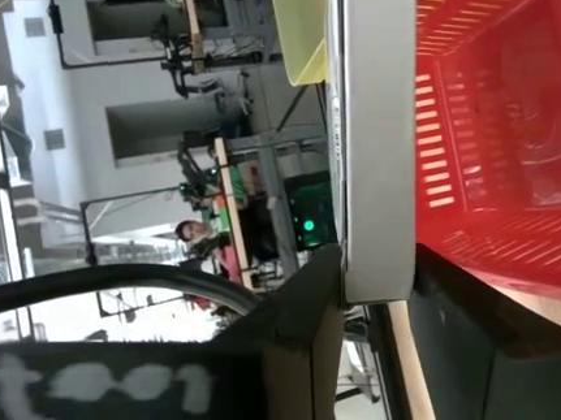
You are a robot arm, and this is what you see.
- wrist cam up-down from the gripper's centerline to the packet seen at (369, 121): 4.0 centimetres up
- the red bin seen at (546, 121) vertical misalignment, end effector frame: 2.2 centimetres up
- the red bin seen at (546, 121) left/right of gripper: Right
- jaw tips to the red bin seen at (546, 121) forward along the gripper's axis: 7.8 centimetres
- the packet seen at (369, 121) distance to camera: 8.1 centimetres
